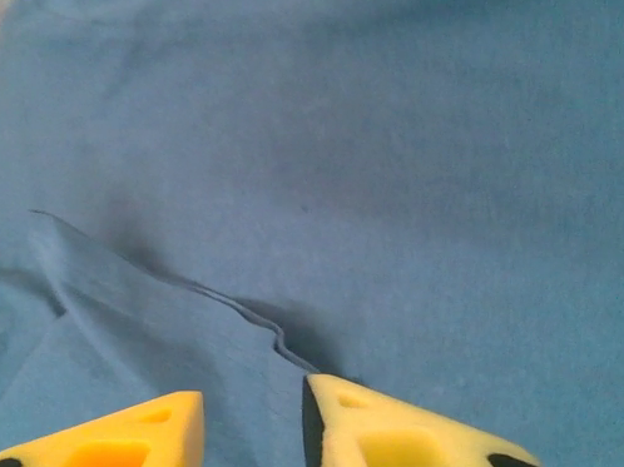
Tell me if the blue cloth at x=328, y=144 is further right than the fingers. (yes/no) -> Yes
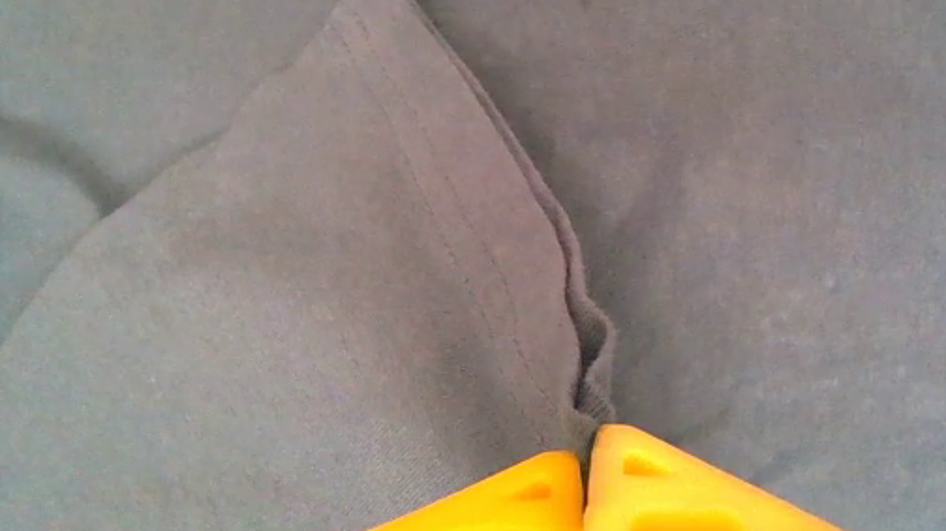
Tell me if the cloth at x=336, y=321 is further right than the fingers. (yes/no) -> No
